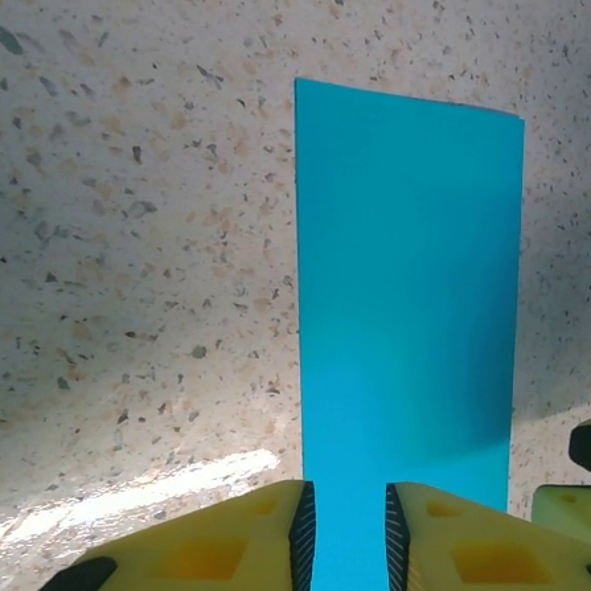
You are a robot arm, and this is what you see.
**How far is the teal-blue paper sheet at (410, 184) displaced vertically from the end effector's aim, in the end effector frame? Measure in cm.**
Up 3.6 cm

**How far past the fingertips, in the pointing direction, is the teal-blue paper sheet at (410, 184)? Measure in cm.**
9.7 cm

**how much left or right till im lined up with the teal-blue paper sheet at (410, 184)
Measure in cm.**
Right 1.8 cm

